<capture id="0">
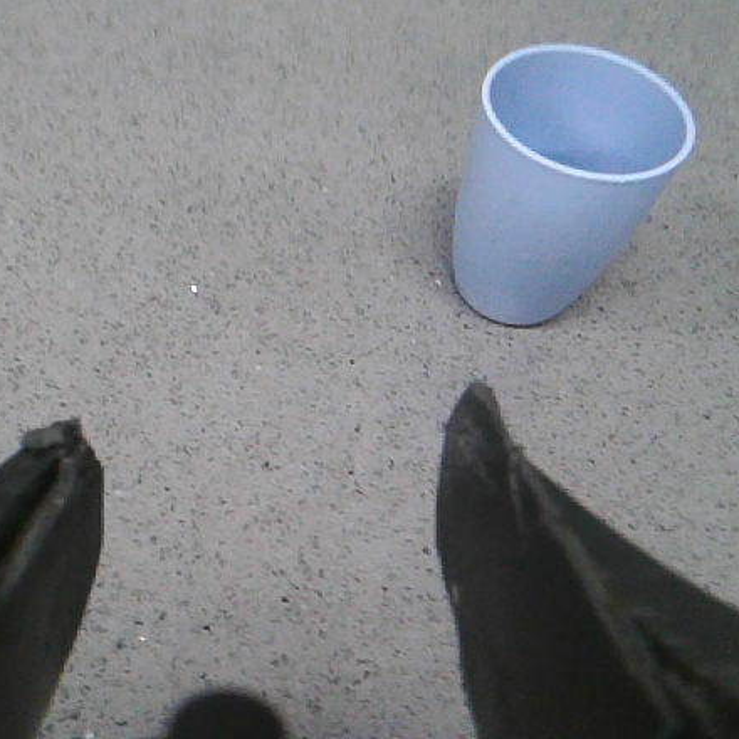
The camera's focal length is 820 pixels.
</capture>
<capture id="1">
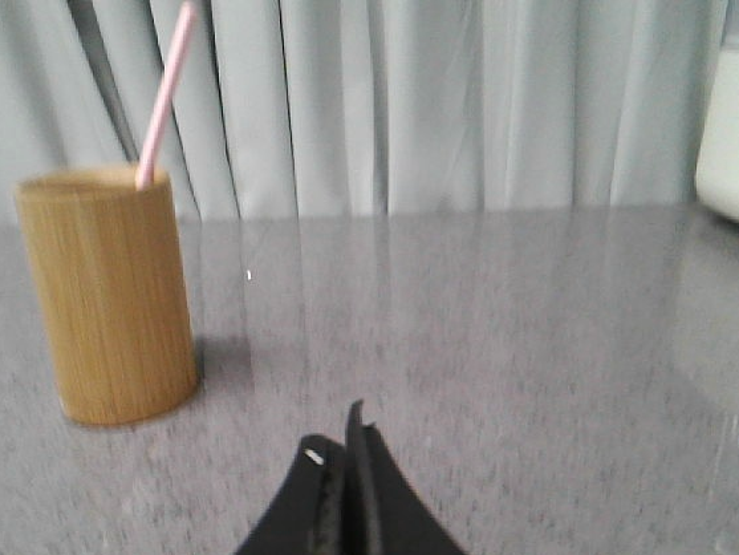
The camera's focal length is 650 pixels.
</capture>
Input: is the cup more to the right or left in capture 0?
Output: right
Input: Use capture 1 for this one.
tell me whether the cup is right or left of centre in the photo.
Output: left
